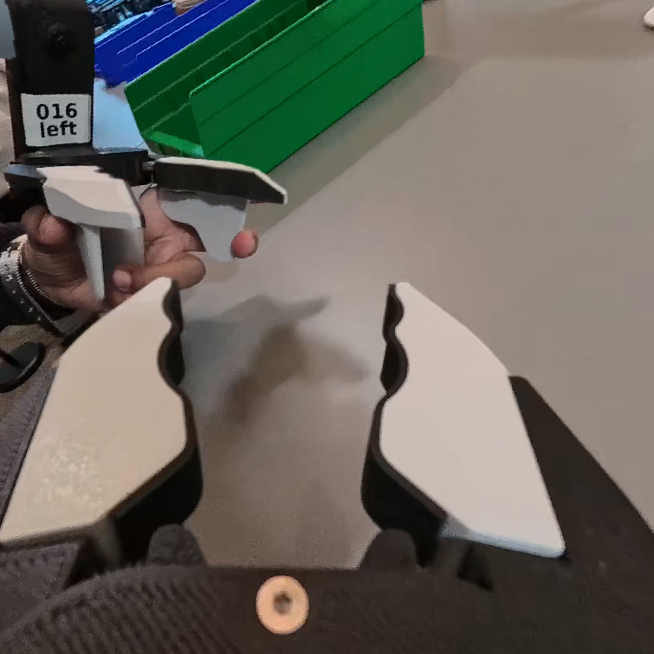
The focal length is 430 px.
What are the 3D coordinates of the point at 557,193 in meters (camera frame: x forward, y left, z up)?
(0.267, -0.134, 0.080)

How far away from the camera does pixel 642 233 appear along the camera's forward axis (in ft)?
0.752

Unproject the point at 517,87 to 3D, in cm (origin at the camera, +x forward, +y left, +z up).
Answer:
(36.4, -15.4, 19.9)

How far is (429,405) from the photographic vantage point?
0.087 metres

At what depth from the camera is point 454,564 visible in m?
0.069

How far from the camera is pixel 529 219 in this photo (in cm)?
26.1

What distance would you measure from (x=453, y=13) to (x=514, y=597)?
648 mm

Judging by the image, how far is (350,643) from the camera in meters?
0.050

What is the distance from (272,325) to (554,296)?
15.6 cm

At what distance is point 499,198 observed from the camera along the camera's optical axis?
0.926 feet

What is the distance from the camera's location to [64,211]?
16.9 cm

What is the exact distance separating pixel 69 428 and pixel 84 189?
0.128 meters

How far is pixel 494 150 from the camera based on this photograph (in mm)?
318

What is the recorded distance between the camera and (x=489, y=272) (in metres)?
0.244

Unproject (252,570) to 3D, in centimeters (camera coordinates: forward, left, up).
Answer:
(5.5, 1.0, -3.0)
